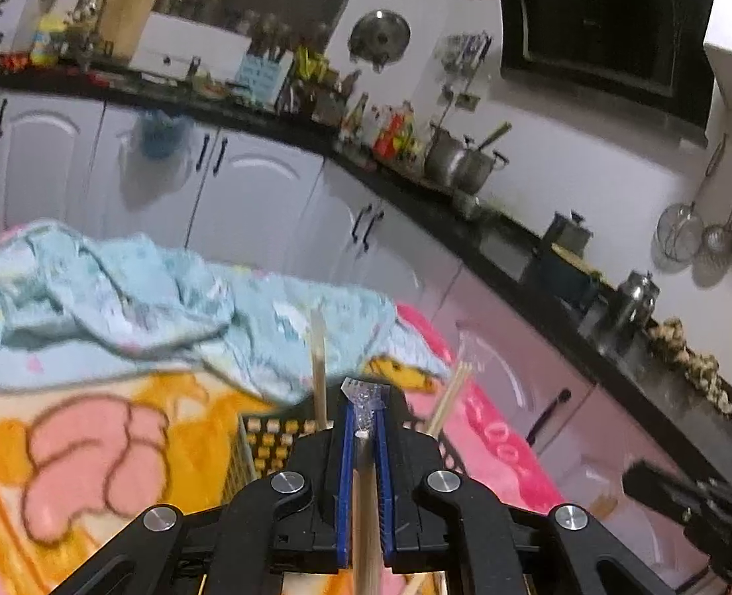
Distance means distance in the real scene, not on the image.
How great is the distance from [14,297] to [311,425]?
38.8cm

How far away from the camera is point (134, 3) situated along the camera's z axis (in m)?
1.181

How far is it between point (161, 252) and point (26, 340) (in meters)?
0.244

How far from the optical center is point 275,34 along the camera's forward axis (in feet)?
5.224

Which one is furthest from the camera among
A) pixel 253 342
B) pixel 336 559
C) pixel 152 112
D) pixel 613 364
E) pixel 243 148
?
pixel 243 148

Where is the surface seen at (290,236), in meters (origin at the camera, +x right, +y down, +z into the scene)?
(-0.295, -0.242, 1.576)

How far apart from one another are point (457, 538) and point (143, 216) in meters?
1.488

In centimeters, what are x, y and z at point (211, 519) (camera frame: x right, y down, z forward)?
(-3.1, 4.4, 6.9)

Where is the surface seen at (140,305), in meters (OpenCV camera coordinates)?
(-0.264, 0.008, 0.428)

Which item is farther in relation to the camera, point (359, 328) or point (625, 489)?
point (359, 328)

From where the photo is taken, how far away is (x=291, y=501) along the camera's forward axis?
7.1cm

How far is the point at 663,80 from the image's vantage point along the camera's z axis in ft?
2.652

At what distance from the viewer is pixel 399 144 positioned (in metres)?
1.674

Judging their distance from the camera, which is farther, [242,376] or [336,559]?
[242,376]

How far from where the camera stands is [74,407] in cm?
30.9

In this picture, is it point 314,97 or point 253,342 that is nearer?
point 253,342

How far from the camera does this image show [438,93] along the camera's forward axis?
181.6cm

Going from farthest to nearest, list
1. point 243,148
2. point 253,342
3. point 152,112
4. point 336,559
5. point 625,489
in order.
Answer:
point 243,148 → point 152,112 → point 253,342 → point 625,489 → point 336,559

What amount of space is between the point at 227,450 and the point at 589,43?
1445 millimetres

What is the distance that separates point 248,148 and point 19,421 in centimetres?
123.0

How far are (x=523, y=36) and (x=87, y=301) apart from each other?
1.591 m

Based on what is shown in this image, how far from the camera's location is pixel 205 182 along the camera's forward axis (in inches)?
51.48

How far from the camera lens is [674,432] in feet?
1.399
